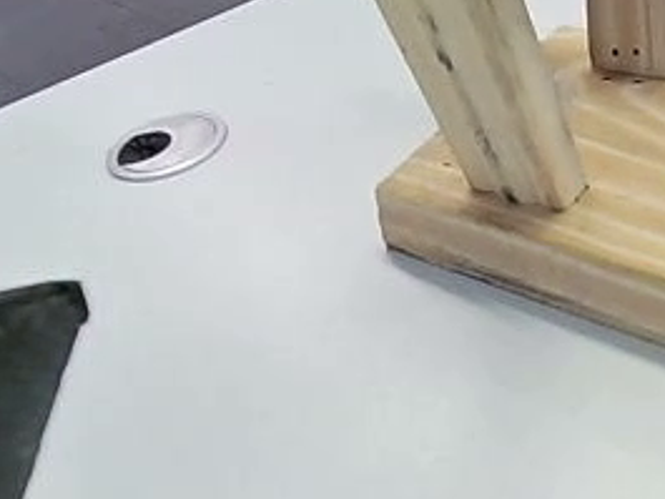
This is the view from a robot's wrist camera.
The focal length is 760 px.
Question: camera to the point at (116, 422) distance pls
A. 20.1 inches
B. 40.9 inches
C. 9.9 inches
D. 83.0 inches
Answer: C. 9.9 inches

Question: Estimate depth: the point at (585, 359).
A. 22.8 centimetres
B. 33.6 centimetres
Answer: A. 22.8 centimetres

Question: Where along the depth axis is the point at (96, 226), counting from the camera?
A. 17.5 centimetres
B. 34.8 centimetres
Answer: B. 34.8 centimetres

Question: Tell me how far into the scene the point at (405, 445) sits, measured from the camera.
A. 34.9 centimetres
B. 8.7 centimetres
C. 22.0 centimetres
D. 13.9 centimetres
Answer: C. 22.0 centimetres

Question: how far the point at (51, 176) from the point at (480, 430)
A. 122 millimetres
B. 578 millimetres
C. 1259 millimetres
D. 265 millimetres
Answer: D. 265 millimetres

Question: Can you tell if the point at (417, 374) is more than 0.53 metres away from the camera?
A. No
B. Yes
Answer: A. No

